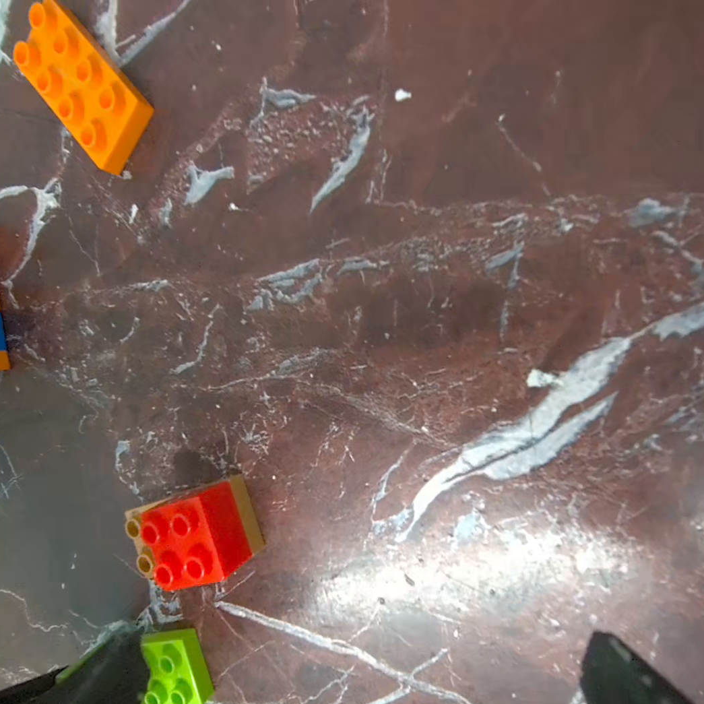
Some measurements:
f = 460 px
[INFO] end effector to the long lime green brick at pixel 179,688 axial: 7.0cm.
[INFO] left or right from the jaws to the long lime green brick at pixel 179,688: Left.
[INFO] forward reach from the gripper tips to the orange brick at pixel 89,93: 15.6cm.
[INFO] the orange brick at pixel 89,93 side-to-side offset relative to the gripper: 11.3cm to the left.
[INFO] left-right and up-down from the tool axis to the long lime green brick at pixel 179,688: 8.6cm to the left, 12.2cm down.
